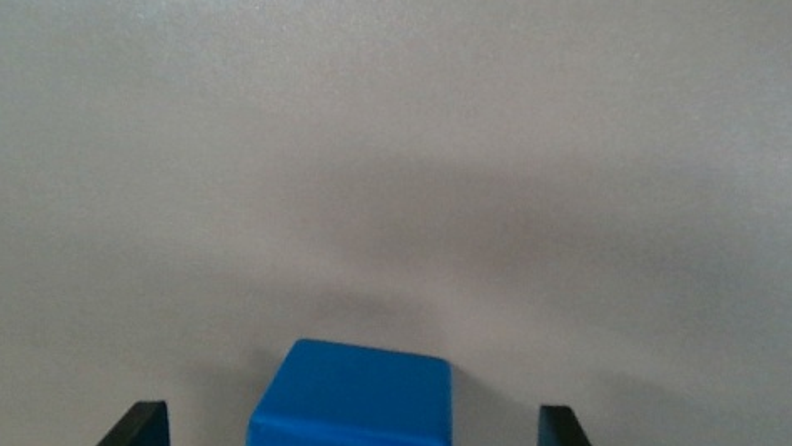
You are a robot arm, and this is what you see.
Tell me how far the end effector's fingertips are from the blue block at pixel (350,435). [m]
0.015 m
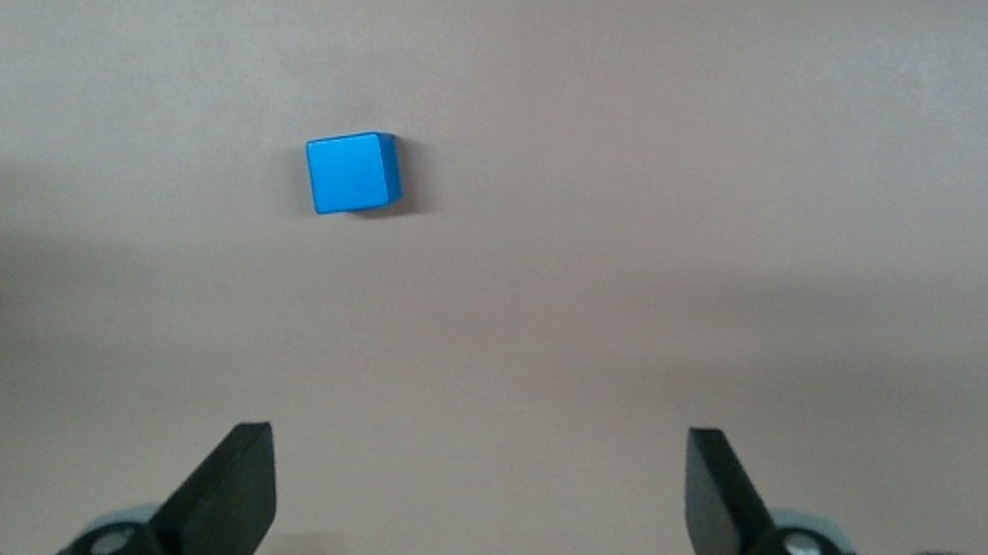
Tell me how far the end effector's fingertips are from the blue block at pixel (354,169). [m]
0.319 m
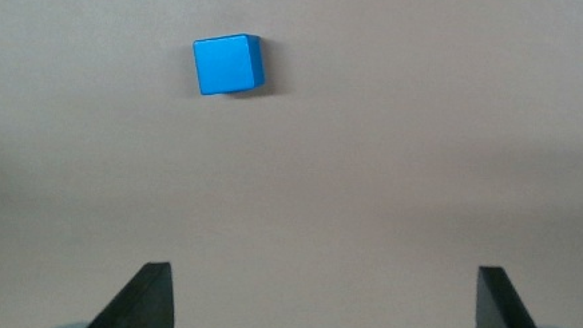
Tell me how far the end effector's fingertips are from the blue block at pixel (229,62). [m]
0.320 m
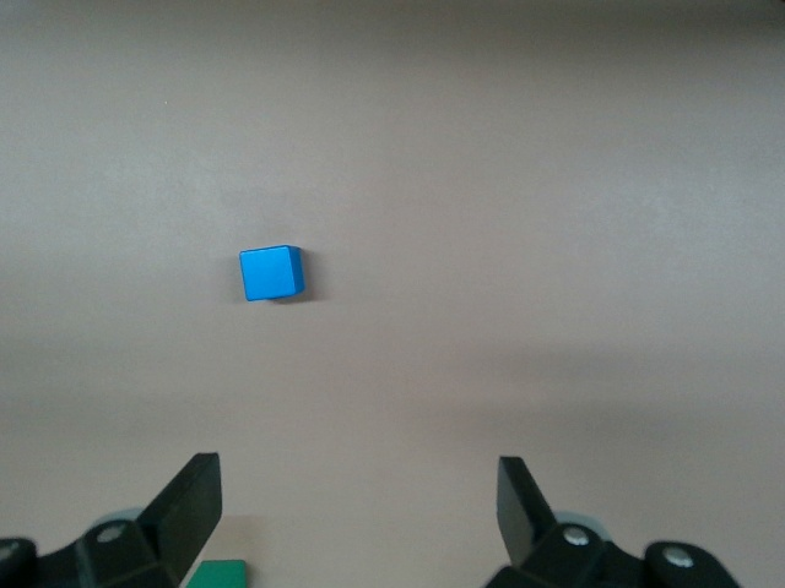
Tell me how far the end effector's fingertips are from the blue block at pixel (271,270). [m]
0.322 m
